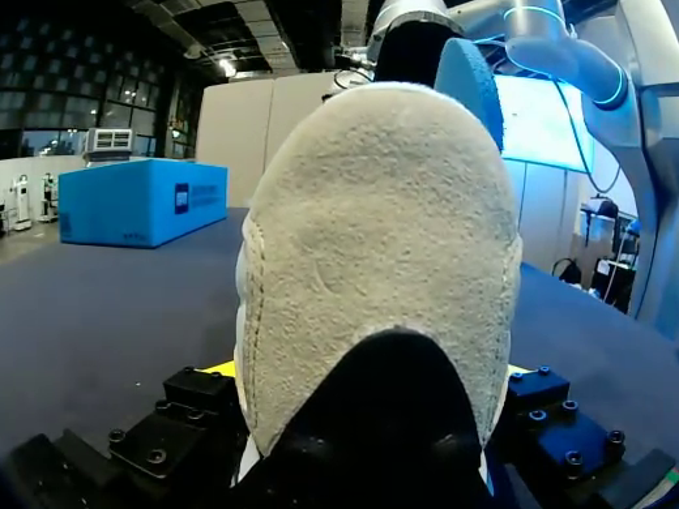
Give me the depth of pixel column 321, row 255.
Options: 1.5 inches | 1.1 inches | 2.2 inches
2.2 inches
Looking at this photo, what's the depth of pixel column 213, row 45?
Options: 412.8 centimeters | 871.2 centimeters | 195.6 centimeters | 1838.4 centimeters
412.8 centimeters
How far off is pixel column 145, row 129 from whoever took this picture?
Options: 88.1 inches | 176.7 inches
176.7 inches
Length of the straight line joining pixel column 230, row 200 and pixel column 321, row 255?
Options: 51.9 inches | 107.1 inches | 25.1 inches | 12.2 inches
107.1 inches
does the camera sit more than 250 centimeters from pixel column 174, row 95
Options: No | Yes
Yes
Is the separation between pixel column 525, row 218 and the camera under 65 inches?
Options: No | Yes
No
